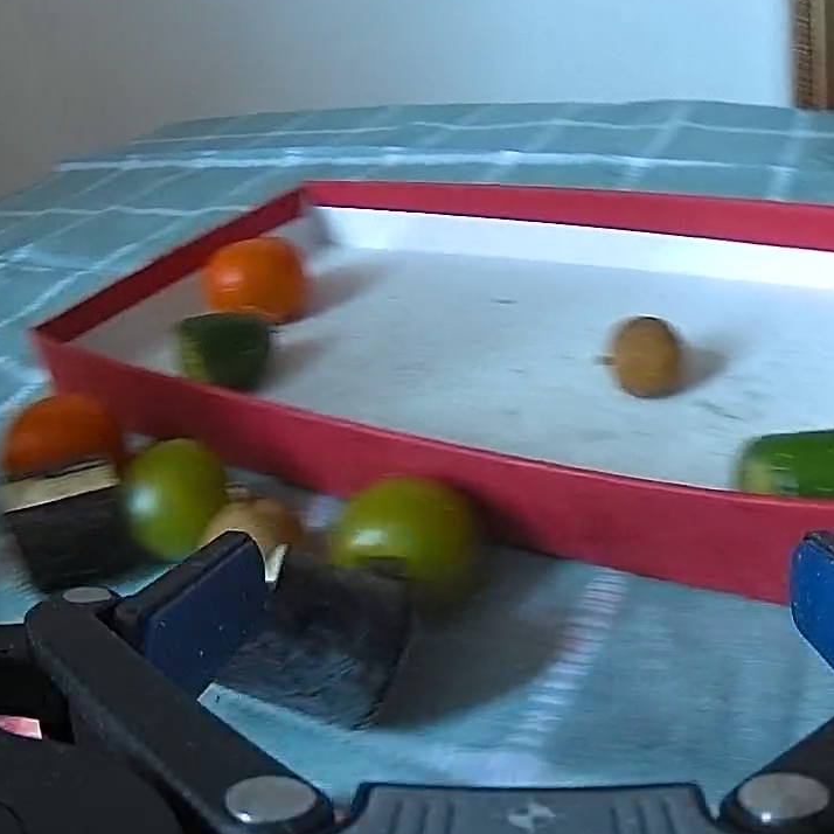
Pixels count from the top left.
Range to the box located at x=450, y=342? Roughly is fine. It's about 13 inches away.
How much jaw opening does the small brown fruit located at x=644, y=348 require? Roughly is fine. Around 1 inch across.
